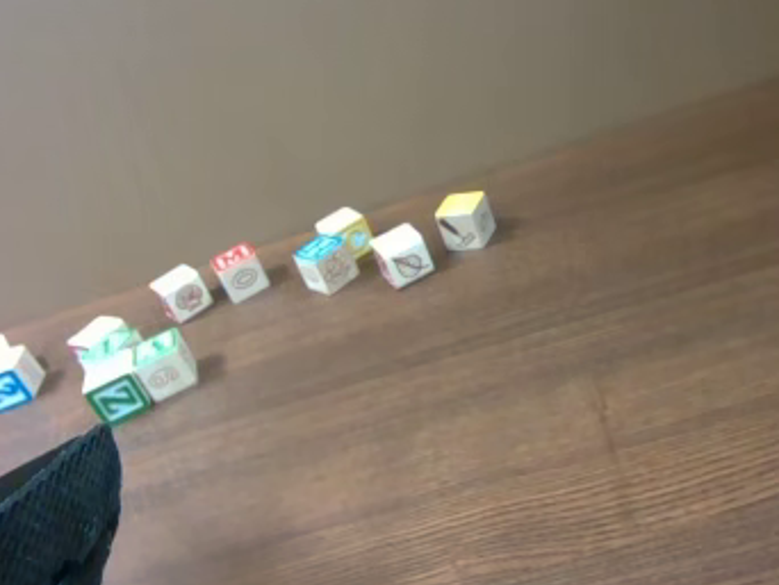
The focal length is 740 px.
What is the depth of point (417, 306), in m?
0.484
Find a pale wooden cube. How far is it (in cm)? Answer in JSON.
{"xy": [404, 260], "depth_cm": 50.5}
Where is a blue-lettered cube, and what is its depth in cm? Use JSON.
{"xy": [5, 372], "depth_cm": 51.8}
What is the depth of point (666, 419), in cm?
33.6
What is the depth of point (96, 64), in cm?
56.9
